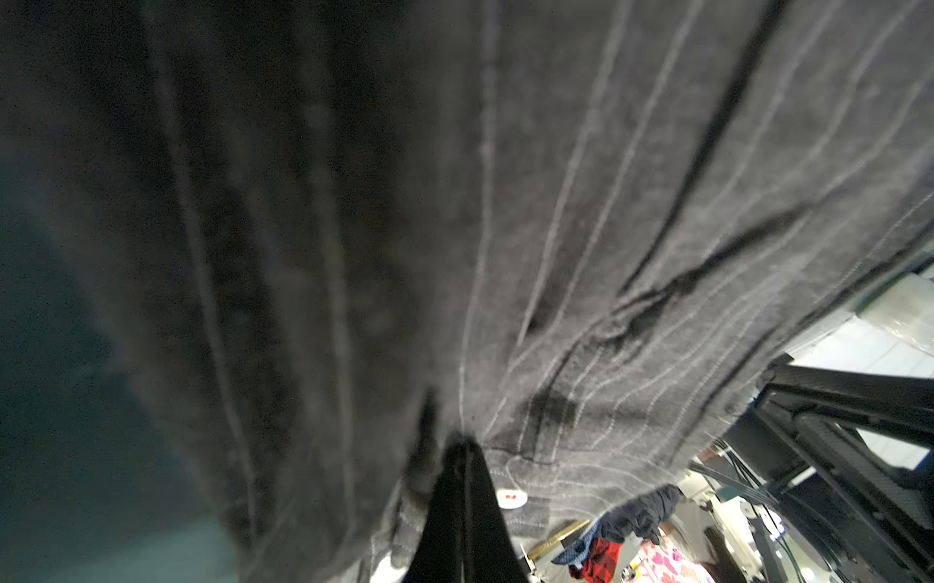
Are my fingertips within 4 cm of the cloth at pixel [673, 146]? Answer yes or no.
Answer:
no
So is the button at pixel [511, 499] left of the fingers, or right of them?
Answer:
right
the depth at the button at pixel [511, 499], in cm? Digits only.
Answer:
11.4
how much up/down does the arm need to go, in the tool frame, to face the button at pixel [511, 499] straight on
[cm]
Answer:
2.6 down
